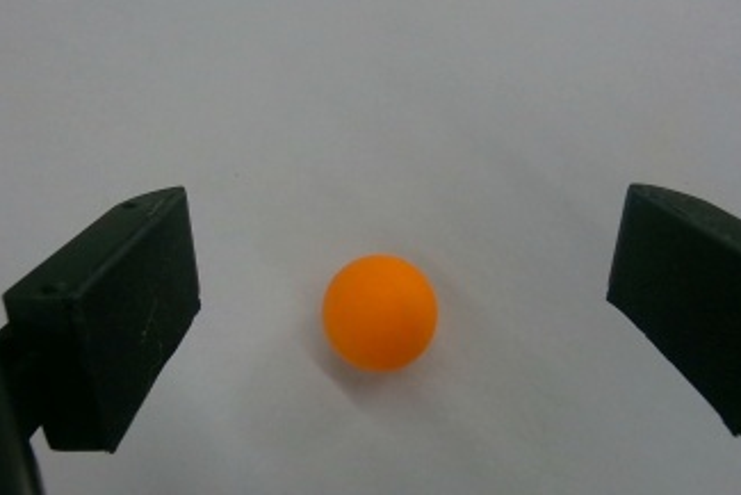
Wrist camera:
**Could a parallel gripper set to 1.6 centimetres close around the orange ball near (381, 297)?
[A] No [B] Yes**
[A] No

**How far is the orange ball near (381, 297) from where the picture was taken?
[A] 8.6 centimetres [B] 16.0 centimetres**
[B] 16.0 centimetres

